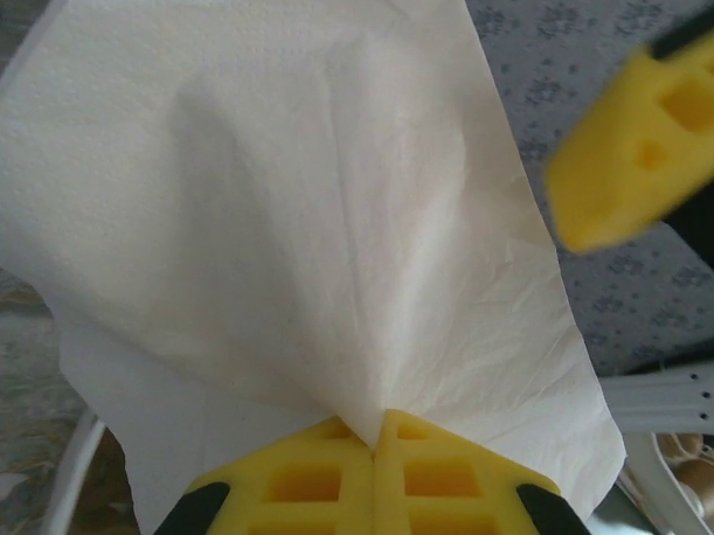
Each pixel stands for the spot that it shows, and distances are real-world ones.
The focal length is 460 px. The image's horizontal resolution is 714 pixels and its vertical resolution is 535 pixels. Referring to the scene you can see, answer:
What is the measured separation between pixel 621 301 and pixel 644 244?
11.6 cm

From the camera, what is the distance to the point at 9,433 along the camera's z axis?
373 millimetres

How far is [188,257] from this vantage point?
0.374ft

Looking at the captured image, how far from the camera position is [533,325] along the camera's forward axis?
131 mm

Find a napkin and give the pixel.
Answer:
(313, 216)

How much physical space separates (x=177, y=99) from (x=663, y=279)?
29.44 inches

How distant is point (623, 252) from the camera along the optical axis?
677 mm

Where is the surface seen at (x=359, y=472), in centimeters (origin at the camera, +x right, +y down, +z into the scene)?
(0.0, 3.0, 6.7)

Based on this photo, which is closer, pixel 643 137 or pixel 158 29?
pixel 643 137

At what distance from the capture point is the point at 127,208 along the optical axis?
0.109 meters

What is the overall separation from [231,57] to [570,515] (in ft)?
0.394

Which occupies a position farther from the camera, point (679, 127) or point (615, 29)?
point (615, 29)

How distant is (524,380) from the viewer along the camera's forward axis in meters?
0.127

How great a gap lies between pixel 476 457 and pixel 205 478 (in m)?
0.040

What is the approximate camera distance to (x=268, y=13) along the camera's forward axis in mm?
121

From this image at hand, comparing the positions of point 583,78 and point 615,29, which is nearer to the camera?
point 615,29

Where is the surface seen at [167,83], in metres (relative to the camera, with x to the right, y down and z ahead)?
(-0.047, -0.046, 0.113)

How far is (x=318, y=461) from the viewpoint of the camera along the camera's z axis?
0.235ft
